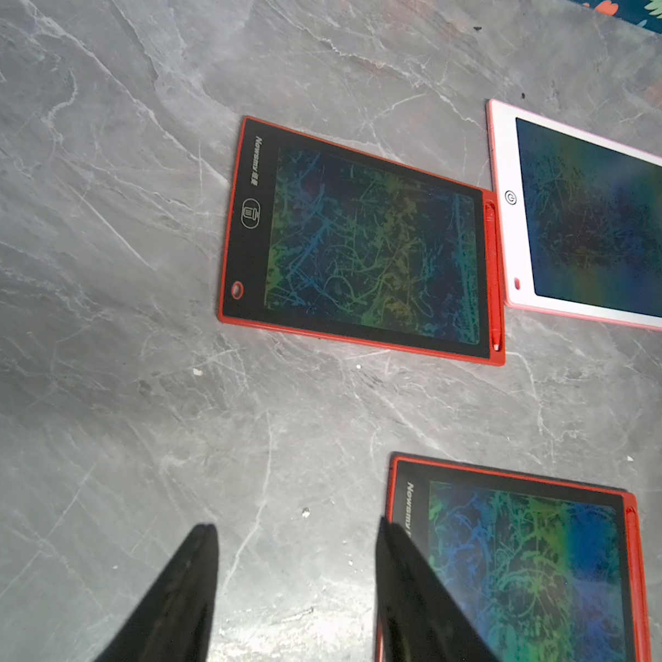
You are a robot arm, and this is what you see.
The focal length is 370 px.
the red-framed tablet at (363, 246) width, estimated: 0.14 m
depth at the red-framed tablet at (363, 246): 0.27 m
